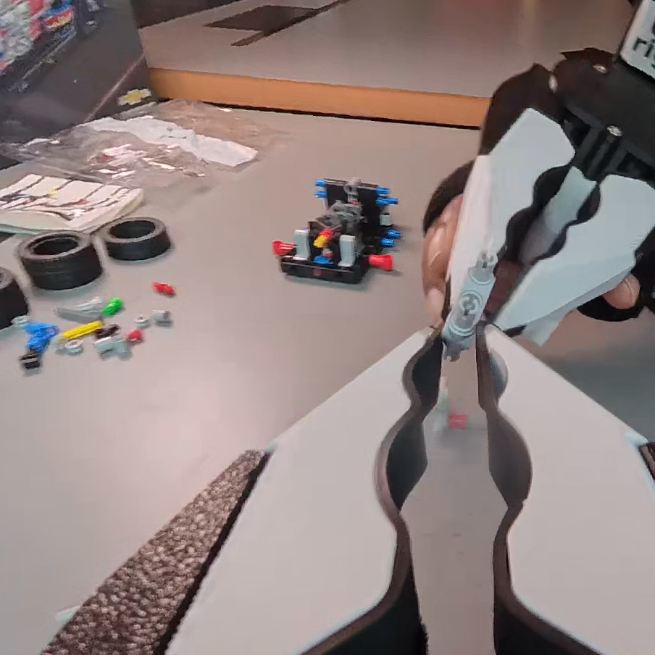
Input: Tell me which of pixel (x=27, y=24) and pixel (x=510, y=601) sits nearer to the lens.
Output: pixel (x=510, y=601)
Input: Pixel (x=479, y=258) further away than pixel (x=519, y=412)? True or false?
Output: True.
Input: Could you check which is nearer to the camera, pixel (x=61, y=493) or pixel (x=118, y=336)?
Output: pixel (x=61, y=493)
